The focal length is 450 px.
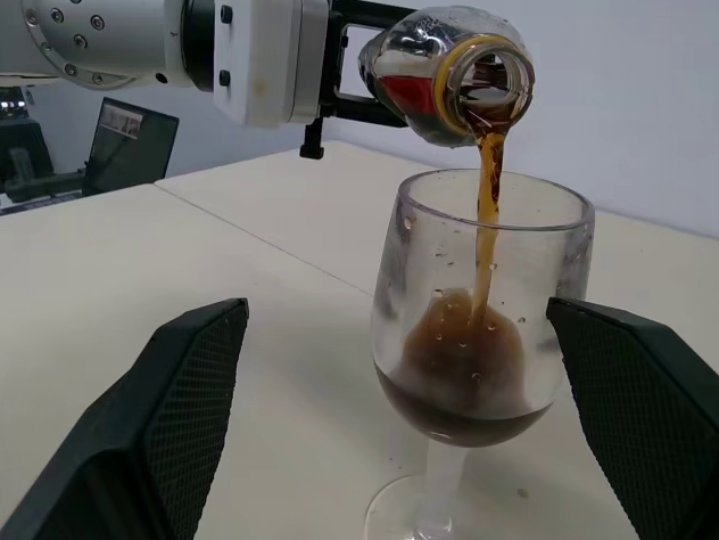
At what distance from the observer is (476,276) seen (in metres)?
0.128

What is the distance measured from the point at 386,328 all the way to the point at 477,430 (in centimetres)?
4.3

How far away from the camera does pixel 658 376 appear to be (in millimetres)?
67

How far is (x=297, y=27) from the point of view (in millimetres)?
146

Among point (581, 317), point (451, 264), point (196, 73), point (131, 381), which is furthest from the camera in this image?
point (196, 73)

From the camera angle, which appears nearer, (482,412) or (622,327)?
(622,327)

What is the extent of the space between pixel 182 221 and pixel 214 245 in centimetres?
8.5

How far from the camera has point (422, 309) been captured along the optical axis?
13.9 centimetres

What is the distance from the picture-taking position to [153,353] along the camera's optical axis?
69 mm

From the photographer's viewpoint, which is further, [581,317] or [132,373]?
[581,317]

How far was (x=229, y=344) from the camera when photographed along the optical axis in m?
0.090

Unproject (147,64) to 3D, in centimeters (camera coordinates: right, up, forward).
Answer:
(-9.6, 9.3, 20.0)

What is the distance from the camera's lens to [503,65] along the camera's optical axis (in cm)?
12.3

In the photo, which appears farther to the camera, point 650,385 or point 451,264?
point 451,264

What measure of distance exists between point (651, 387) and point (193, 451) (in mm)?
71

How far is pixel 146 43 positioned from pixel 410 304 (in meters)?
0.164

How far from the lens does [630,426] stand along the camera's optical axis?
0.074m

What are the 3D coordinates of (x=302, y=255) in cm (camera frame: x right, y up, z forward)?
(-6.1, 1.5, 47.8)

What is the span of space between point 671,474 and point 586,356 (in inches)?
1.05

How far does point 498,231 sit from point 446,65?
5.0 cm

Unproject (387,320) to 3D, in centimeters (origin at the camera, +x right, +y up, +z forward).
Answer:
(0.9, -1.7, 15.2)

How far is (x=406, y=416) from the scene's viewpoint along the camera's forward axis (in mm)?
155

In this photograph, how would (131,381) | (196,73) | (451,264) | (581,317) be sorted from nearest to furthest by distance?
(131,381) < (581,317) < (451,264) < (196,73)
